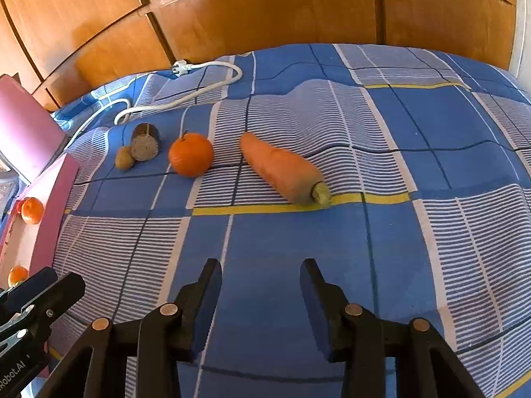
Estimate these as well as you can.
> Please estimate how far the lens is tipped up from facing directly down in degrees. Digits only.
40
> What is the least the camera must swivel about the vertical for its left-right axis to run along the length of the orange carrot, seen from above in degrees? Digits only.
53
